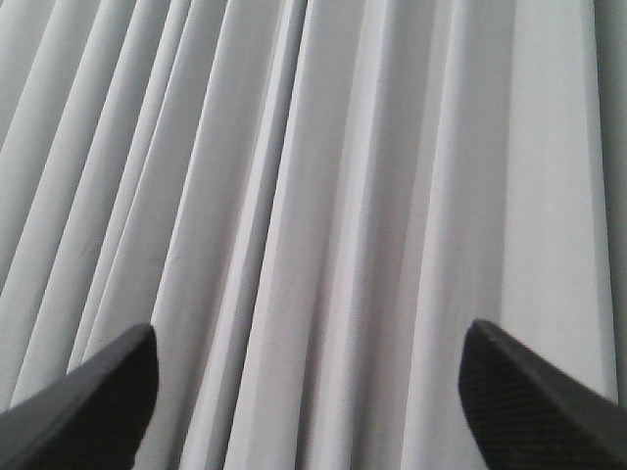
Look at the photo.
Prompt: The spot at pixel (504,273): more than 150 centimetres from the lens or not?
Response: no

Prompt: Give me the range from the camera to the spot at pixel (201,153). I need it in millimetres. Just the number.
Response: 789

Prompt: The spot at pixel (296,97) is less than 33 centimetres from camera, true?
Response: no

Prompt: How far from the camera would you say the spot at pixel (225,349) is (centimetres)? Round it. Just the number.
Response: 68

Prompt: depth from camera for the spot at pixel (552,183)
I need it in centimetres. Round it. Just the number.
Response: 60

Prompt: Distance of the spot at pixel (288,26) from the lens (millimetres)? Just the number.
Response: 817

